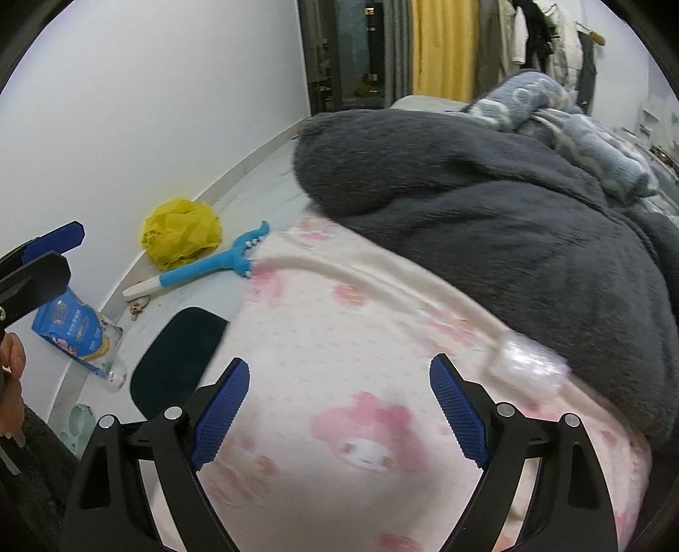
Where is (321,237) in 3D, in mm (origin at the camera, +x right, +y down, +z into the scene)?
(-17, -49, 256)

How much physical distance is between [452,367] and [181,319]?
18.21 inches

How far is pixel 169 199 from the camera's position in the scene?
3.075 ft

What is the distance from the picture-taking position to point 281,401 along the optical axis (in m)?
0.154

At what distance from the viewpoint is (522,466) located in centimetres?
4.3

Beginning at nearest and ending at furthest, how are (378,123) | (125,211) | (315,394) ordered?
(315,394), (378,123), (125,211)

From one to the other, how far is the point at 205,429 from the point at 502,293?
19.8cm

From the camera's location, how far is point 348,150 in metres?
0.208

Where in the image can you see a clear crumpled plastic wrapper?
(526, 365)

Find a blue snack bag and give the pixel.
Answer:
(72, 331)

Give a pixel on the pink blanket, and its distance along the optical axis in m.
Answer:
(361, 340), 0.179 m

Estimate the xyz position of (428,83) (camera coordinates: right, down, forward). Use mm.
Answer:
(593, -1348, 1262)

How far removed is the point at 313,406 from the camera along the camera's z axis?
150 mm

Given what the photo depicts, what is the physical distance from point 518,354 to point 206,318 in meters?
0.444

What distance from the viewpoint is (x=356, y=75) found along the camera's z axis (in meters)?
1.692

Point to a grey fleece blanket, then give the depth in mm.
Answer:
[488, 212], 173 mm

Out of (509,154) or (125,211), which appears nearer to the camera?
(509,154)

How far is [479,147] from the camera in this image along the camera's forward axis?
185 mm

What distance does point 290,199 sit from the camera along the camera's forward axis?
1.157 m

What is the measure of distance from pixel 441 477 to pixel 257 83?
1.859 metres

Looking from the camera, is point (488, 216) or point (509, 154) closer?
point (488, 216)
